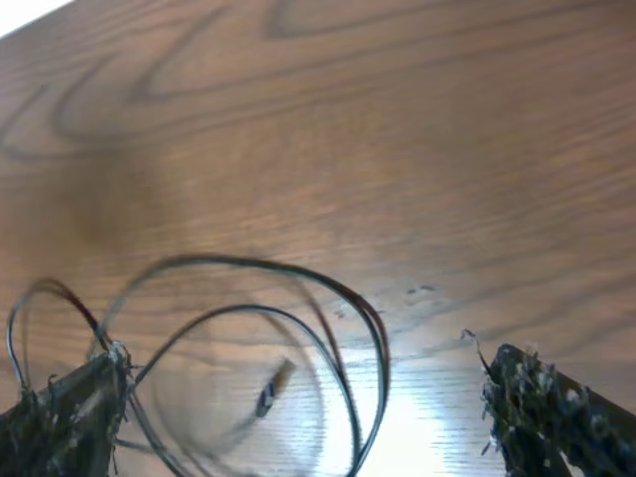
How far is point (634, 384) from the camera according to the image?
10.12 inches

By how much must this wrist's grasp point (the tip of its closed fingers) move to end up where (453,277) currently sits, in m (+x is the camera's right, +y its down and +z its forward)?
(0.094, -0.009, 0.192)

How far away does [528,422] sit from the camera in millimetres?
76

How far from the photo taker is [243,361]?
34.6 centimetres

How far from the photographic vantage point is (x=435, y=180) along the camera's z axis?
11.27 inches

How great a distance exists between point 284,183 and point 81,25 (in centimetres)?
25.4

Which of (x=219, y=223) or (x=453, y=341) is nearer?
(x=453, y=341)

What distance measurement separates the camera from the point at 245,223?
13.23 inches

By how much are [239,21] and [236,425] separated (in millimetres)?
324

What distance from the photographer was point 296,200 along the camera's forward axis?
32.1 centimetres

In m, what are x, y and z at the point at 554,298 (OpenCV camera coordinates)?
(0.142, 0.036, 0.268)

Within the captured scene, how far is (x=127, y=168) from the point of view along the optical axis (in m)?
0.373

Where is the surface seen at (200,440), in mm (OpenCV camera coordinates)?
(-102, 175, 367)

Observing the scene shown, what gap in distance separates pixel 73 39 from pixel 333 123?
273 mm

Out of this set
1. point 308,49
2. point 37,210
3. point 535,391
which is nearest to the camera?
point 535,391

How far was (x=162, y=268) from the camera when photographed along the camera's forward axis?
368 mm

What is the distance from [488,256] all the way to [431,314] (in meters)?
0.053

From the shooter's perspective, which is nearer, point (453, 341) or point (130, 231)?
point (453, 341)

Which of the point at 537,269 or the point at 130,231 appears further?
the point at 130,231

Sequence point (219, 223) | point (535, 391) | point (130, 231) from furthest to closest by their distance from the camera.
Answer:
point (130, 231) > point (219, 223) > point (535, 391)

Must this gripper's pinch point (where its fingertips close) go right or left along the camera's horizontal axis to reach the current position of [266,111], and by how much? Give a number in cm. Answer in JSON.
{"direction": "left", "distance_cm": 3.3}

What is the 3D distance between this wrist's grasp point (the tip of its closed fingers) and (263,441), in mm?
284

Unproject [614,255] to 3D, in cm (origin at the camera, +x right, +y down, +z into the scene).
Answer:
(17.0, 0.9, 25.6)

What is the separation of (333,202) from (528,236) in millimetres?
127

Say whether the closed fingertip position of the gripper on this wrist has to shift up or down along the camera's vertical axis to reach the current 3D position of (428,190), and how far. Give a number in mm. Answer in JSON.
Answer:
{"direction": "up", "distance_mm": 66}

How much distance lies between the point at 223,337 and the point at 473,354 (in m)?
0.191

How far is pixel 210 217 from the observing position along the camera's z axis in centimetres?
34.7
